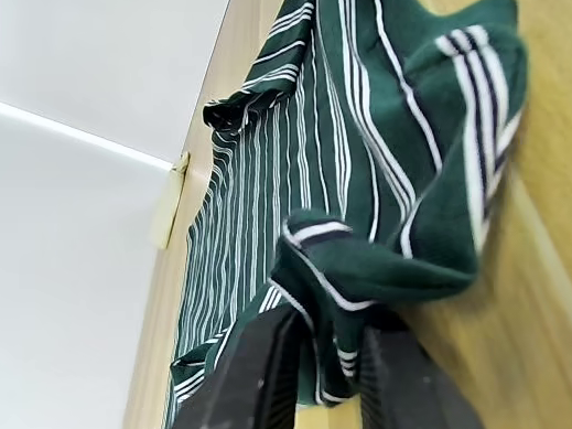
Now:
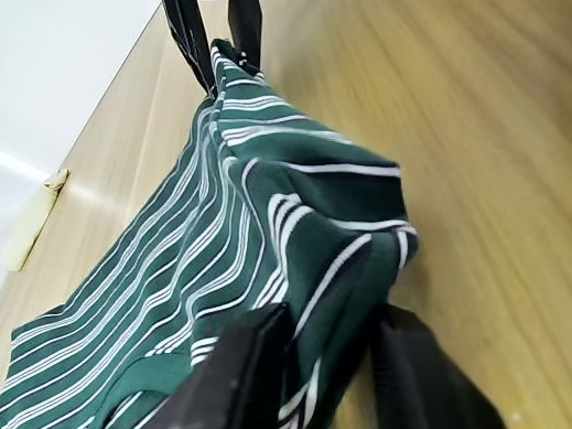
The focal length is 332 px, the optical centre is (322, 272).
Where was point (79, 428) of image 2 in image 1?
hidden
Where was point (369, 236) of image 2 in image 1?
moved
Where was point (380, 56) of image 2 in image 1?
out of view
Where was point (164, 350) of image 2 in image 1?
hidden
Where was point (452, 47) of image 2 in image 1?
out of view
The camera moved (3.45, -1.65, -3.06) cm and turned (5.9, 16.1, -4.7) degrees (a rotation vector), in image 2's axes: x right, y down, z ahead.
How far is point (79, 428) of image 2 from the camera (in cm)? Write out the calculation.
Same point in image 1: hidden, so can't triangulate
Estimated depth ~ 20.2 cm
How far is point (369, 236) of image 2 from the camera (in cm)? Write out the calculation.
Same point in image 1: it moved, so can't triangulate
Estimated depth ~ 8.9 cm
